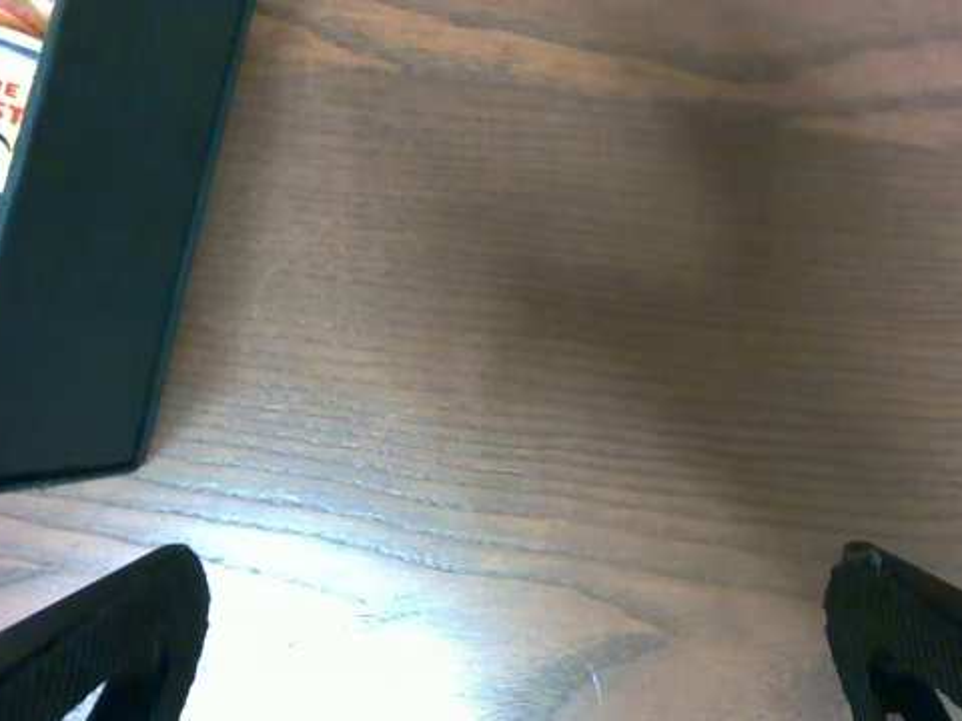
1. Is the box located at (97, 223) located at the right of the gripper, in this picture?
no
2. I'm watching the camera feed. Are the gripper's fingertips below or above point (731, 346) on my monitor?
In the picture, the gripper's fingertips are below point (731, 346).
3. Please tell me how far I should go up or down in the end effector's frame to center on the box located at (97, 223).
Nudge it 33 millimetres up.
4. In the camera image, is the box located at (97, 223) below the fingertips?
No.
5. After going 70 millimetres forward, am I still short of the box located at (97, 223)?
yes
